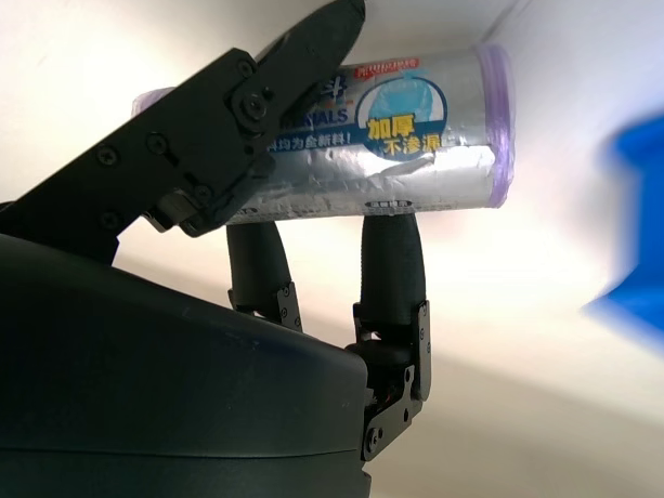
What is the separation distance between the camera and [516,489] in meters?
0.608

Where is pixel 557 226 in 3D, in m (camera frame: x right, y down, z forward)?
(0.133, -0.013, 0.248)

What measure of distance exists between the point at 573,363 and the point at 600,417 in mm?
216

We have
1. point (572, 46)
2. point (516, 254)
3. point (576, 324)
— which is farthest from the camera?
point (576, 324)

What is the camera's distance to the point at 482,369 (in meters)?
0.622

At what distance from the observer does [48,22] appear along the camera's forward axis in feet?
0.637

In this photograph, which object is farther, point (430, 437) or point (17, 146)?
point (430, 437)

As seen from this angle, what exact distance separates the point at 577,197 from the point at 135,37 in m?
0.227

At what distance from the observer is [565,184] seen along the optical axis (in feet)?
0.693

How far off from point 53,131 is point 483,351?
494 mm

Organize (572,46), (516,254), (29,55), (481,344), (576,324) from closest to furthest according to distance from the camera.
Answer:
(572,46) → (29,55) → (516,254) → (576,324) → (481,344)

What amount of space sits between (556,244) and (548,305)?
0.116 m

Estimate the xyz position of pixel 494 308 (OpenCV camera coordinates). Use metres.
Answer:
(0.149, 0.054, 0.388)

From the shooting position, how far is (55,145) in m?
0.302

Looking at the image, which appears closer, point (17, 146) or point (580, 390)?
point (17, 146)

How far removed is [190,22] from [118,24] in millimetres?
37

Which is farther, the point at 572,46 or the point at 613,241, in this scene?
the point at 613,241

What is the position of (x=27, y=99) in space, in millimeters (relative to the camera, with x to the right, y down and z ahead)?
(-184, -91, 257)

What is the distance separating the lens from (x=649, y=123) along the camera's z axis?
164 millimetres

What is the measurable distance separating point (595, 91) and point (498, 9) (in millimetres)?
49

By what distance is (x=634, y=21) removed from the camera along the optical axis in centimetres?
13.4

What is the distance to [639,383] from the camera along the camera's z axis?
1.649 ft

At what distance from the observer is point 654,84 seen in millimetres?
148
